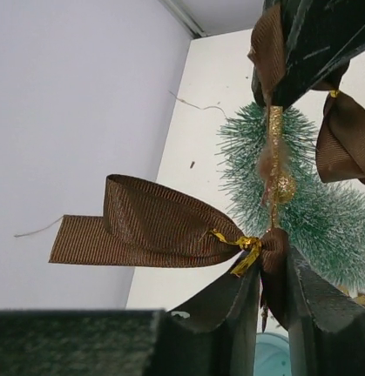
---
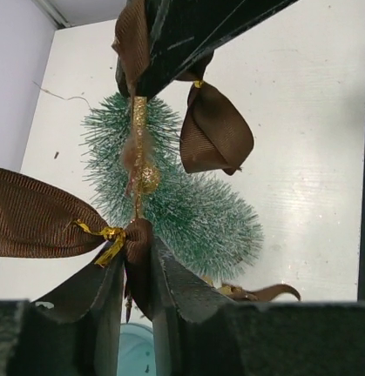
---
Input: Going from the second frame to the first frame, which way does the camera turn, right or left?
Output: Left
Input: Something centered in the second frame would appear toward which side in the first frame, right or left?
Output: Right
